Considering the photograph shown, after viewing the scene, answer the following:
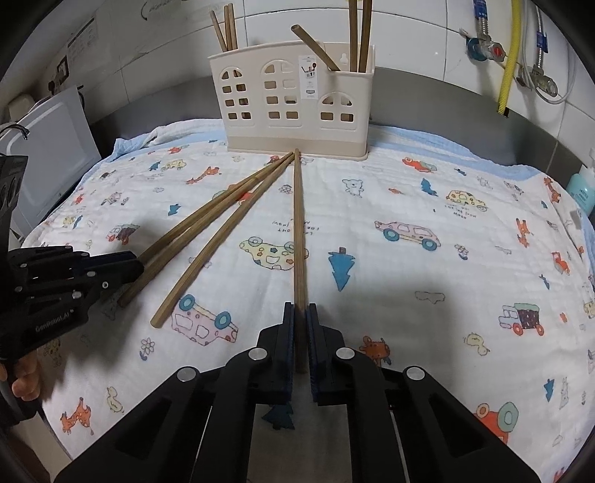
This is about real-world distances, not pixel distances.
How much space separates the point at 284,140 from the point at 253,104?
0.060 m

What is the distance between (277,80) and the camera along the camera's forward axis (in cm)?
19.6

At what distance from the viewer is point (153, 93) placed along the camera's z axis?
0.326m

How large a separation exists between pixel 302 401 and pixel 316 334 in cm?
4.1

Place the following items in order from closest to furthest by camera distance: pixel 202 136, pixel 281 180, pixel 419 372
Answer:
pixel 419 372
pixel 281 180
pixel 202 136

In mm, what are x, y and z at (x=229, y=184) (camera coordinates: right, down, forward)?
(-71, -72, 229)

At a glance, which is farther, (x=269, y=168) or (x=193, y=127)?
(x=193, y=127)

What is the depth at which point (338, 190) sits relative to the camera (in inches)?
8.17

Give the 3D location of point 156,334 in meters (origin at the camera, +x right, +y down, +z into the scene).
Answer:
(-0.092, 0.053, 0.123)

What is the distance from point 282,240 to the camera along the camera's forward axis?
0.555ft

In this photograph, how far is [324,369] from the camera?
2.81 inches

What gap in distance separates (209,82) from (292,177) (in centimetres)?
27.8

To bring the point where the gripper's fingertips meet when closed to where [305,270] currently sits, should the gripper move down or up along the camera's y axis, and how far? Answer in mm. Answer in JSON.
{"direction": "up", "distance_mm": 25}

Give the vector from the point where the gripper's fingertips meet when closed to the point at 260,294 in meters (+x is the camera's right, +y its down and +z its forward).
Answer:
(-0.023, -0.010, 0.011)

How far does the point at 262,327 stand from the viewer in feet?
0.411

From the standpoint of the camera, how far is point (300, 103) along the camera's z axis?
21.2cm

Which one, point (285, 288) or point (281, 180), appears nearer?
point (285, 288)

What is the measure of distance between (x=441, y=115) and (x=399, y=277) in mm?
322

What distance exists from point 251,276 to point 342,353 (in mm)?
89

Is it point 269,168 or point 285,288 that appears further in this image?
point 269,168

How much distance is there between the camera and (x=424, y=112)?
0.906 feet

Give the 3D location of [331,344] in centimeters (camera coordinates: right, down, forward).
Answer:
(1.4, 3.7, 8.6)

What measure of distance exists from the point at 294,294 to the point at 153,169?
31.1 cm

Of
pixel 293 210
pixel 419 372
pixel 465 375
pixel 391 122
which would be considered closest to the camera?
pixel 419 372

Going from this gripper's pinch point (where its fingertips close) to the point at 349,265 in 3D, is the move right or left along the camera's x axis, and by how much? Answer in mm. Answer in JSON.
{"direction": "right", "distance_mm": 34}

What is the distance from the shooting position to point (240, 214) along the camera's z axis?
18.8cm

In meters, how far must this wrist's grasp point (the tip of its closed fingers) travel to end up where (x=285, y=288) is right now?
0.021
